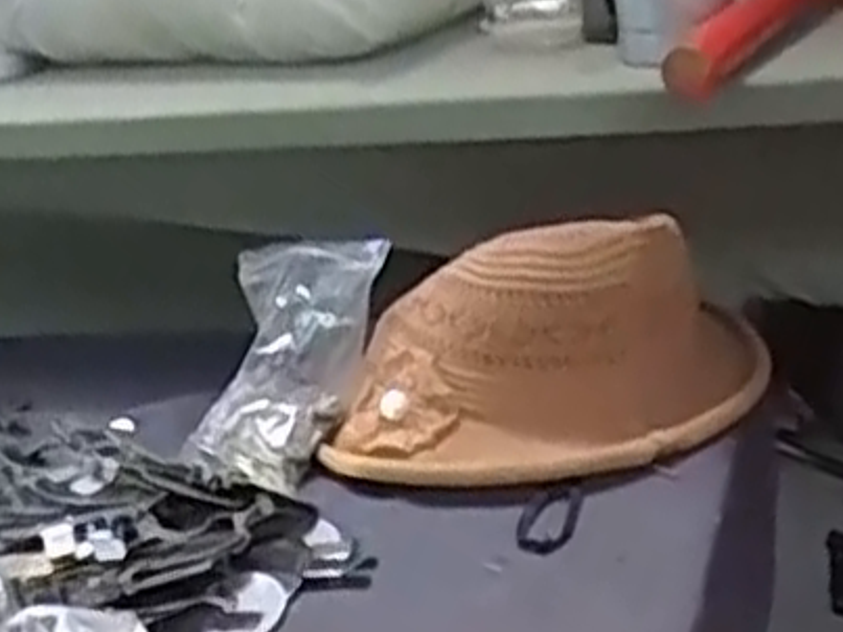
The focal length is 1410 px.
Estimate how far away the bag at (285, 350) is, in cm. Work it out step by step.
Edges: (329, 242), (259, 486)
True size ≈ 14.7 cm
Size in pixels = √((329 - 259)² + (486 - 242)²) = 254 px
Distance = focal length × true size / size in pixels = 1410 × 14.7 / 254 = 81.6 cm
